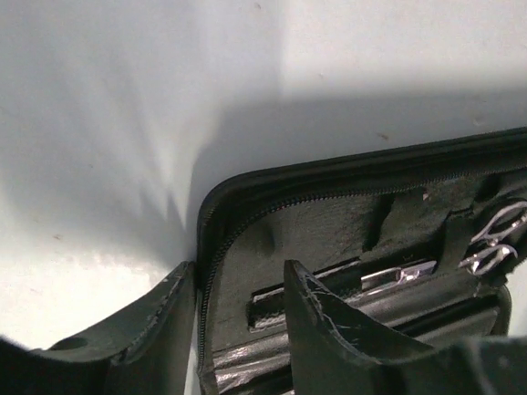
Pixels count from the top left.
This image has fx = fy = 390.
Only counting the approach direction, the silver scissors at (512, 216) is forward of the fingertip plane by 0.053 metres.
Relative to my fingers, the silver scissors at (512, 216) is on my right.
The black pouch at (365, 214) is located 0.054 metres from the end effector's fingertips.
